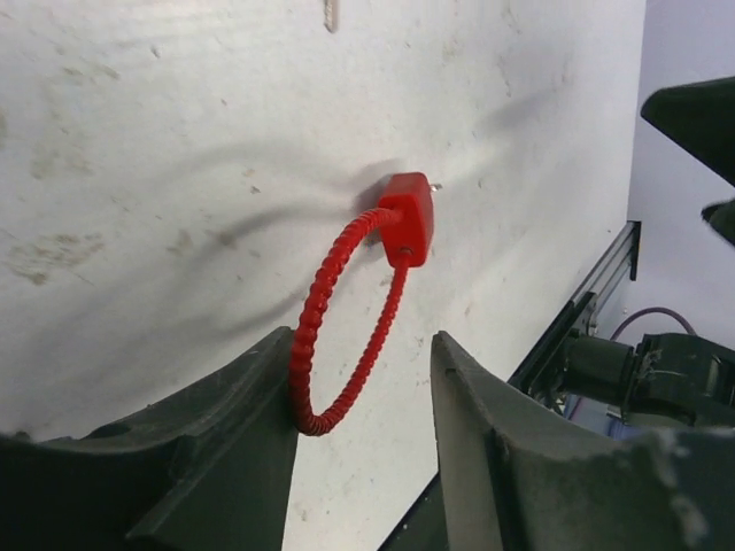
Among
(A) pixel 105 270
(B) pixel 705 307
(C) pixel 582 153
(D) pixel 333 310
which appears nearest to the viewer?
(A) pixel 105 270

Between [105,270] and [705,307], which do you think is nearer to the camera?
[105,270]

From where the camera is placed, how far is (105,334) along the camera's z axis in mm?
142

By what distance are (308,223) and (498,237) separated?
182mm

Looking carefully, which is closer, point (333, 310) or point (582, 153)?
point (333, 310)

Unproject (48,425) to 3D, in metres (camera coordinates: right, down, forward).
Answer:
(-0.086, 0.041, 0.135)

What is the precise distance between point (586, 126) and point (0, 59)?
44.5 centimetres

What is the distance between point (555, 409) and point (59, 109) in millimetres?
488

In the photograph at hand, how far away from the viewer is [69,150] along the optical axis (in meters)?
0.128

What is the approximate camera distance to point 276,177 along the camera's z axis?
18.1 cm

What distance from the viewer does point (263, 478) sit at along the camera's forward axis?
0.337 feet

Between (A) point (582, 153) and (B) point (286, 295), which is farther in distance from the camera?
(A) point (582, 153)

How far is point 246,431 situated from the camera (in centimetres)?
9.0

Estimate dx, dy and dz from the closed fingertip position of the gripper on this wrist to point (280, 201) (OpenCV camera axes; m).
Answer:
(-0.031, -0.046, 0.035)

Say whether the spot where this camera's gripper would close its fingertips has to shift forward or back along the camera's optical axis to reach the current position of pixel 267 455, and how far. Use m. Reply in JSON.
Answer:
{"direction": "back", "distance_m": 0.044}

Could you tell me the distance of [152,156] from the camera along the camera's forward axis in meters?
0.144

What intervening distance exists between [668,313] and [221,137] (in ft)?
2.438

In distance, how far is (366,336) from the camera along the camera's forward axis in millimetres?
241

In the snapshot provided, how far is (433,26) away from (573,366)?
0.362 m

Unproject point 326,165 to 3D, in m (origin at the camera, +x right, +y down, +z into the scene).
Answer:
(-0.016, -0.044, 0.200)

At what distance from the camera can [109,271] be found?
0.461 feet

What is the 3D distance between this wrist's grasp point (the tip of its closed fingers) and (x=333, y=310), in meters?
0.071

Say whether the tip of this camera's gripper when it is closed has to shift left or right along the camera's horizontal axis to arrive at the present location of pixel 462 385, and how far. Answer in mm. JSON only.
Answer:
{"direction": "right", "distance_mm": 20}

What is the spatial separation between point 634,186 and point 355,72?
60.0 cm

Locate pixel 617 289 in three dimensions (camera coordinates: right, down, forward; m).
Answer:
(0.345, 0.020, 0.673)

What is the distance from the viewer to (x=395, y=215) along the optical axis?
8.10 inches

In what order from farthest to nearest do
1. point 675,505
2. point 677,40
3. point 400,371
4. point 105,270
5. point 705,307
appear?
point 705,307 > point 677,40 > point 400,371 > point 105,270 > point 675,505
